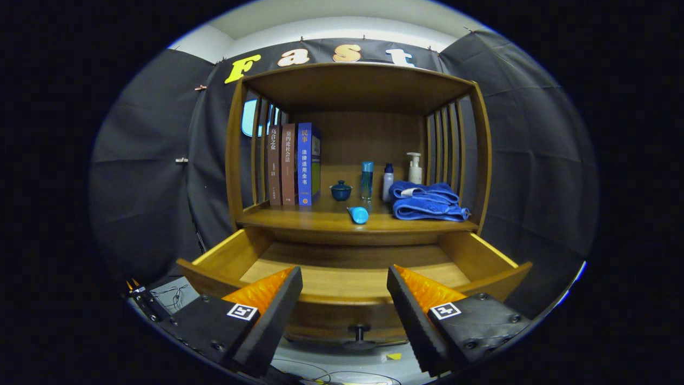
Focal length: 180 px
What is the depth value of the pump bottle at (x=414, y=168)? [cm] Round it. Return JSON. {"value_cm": 53}
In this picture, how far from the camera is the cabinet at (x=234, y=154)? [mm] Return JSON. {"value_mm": 322}
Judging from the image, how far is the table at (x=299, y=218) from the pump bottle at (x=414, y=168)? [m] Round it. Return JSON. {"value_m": 0.39}
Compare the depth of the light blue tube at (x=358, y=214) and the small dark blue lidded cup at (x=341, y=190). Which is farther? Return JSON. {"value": "small dark blue lidded cup"}
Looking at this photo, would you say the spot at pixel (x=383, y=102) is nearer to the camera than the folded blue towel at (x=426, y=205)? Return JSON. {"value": false}
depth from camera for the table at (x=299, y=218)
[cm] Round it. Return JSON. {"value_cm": 38}
